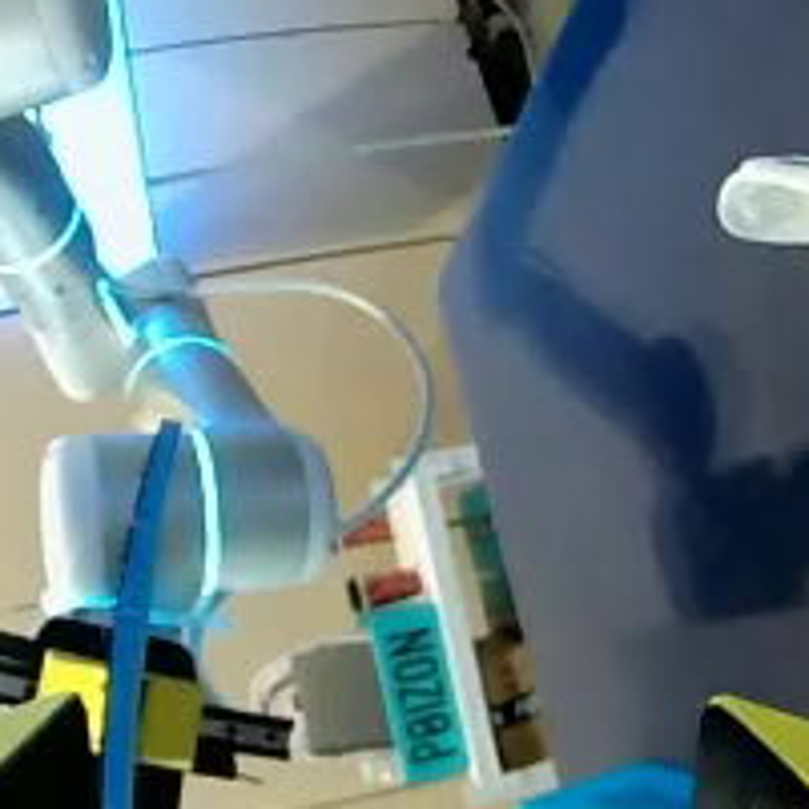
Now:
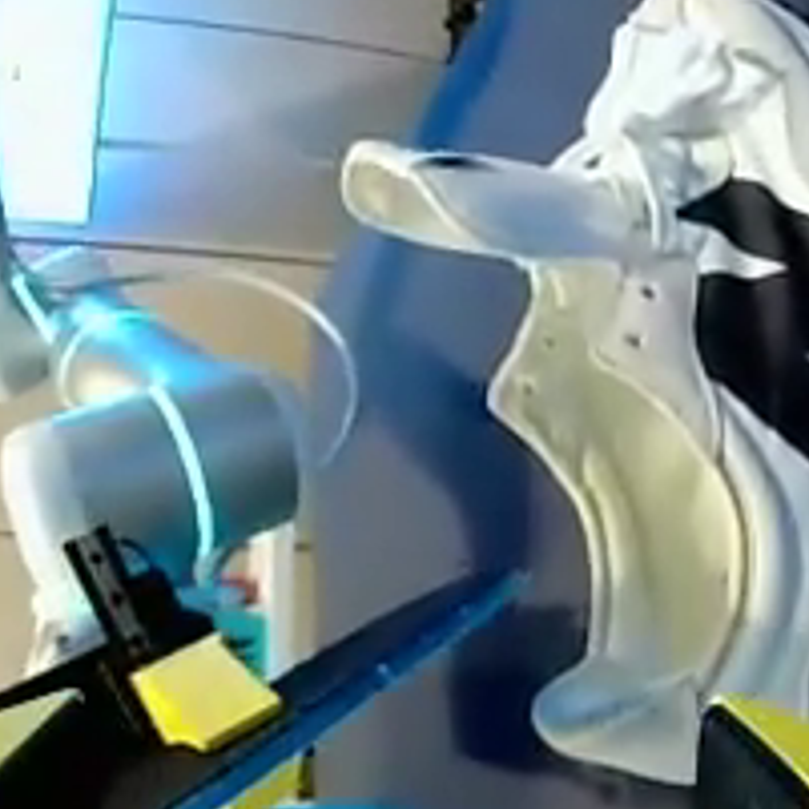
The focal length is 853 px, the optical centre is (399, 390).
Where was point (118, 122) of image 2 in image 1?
[163, 157]
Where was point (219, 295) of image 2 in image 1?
[300, 302]
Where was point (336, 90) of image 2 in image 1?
[364, 74]
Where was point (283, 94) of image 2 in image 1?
[316, 91]
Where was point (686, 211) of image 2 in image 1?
out of view
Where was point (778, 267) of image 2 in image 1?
out of view
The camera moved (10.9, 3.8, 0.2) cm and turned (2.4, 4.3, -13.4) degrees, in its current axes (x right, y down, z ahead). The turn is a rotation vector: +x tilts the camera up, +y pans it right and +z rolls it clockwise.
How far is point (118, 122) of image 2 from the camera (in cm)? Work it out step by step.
Same point in image 1: (163, 157)
Lens distortion: too large to triangulate
Depth by eye ≈ 231.7 cm
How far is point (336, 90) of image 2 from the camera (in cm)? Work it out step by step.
Same point in image 1: (364, 74)
Lens distortion: too large to triangulate
Depth by eye ≈ 255.9 cm
